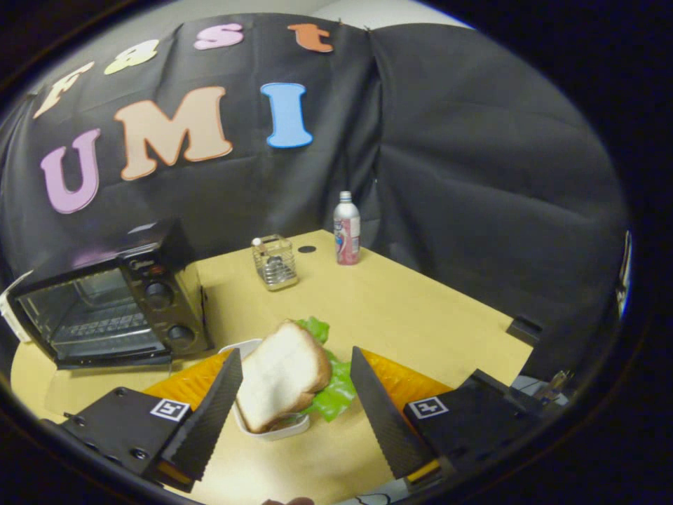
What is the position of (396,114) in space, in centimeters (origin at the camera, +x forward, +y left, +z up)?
(76.7, -27.5, 65.0)

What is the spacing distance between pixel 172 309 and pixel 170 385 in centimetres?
20.3

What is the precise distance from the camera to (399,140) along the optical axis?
82.7 cm

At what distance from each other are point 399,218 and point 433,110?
0.564 meters

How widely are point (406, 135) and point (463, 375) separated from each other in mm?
915

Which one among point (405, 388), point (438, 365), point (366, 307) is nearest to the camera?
point (405, 388)

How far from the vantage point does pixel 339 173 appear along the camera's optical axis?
0.876m

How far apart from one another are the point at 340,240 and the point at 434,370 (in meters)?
0.398

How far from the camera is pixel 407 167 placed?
0.853 meters

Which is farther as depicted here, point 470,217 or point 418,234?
point 418,234

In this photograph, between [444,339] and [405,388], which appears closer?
[405,388]

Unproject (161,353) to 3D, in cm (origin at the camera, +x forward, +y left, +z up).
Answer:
(22.8, 24.5, -16.9)

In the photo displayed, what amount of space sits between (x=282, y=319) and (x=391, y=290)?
0.765ft

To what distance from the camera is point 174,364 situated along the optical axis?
0.781 feet

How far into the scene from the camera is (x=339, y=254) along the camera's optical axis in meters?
0.582

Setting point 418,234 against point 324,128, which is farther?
point 418,234

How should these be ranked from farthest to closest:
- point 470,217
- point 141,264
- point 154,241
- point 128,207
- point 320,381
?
point 470,217, point 128,207, point 154,241, point 141,264, point 320,381

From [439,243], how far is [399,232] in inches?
8.66

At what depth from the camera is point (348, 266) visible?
589 millimetres

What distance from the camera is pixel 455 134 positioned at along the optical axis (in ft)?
2.016

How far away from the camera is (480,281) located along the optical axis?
2.385ft

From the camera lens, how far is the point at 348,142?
840mm

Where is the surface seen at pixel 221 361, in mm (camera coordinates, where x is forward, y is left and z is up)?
(107, 65, -73)
